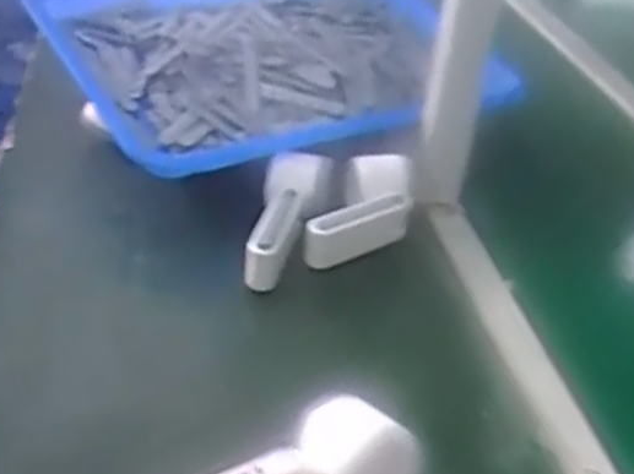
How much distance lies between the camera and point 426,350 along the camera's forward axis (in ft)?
2.106

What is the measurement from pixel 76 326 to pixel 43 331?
2.4 cm

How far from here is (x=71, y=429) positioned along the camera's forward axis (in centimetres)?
55.5

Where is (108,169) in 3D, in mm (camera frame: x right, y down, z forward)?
(-175, -57, 732)

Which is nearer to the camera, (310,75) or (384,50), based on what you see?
(310,75)

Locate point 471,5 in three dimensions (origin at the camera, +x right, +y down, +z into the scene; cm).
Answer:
(13.2, -19.8, 75.2)

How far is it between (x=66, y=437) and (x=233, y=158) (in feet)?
0.901

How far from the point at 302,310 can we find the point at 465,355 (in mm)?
130

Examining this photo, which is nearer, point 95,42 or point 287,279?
point 287,279

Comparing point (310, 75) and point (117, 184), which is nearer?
point (117, 184)

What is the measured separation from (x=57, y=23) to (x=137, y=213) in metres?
0.232

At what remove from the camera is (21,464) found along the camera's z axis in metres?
0.526

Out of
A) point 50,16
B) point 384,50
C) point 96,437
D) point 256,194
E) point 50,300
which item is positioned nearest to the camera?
point 96,437

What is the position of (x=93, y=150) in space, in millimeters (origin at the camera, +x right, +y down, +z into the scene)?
(-191, -75, 744)

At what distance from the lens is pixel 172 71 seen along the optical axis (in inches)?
30.60

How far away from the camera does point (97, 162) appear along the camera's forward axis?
73.8cm

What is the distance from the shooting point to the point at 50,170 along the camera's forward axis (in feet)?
2.405

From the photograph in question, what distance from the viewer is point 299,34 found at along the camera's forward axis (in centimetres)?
83.6

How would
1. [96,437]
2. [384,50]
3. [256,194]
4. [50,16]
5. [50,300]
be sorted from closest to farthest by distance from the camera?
1. [96,437]
2. [50,300]
3. [256,194]
4. [50,16]
5. [384,50]

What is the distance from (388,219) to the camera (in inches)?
28.50

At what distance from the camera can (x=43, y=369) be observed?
590mm

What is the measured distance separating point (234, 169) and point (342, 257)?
4.59 inches

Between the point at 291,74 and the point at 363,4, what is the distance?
0.684 feet
